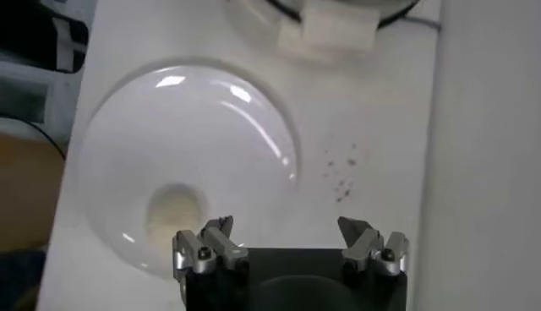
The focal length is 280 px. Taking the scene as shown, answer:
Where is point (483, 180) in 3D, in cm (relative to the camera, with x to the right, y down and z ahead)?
(31.0, 3.5, 40.6)

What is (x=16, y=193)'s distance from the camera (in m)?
1.033

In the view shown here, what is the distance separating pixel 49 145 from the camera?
1.058 m

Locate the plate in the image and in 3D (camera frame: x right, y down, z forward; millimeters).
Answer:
(182,161), at (-143, 8, 433)

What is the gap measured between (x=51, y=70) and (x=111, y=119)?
67.4 cm

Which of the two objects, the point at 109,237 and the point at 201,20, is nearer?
the point at 109,237

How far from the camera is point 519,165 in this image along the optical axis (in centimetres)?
35.8

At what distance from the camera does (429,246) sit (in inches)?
19.40

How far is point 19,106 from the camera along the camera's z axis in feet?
2.838

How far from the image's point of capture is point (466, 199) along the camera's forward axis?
1.417ft

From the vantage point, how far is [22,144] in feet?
3.416

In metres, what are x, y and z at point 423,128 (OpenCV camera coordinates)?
(0.284, -0.054, 0.523)

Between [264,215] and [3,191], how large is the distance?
1146mm

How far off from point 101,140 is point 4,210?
1.004 m

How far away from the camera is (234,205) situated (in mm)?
446

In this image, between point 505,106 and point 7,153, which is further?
point 7,153

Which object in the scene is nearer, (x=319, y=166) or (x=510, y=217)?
(x=510, y=217)

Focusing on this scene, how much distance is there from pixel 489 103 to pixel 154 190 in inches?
20.52
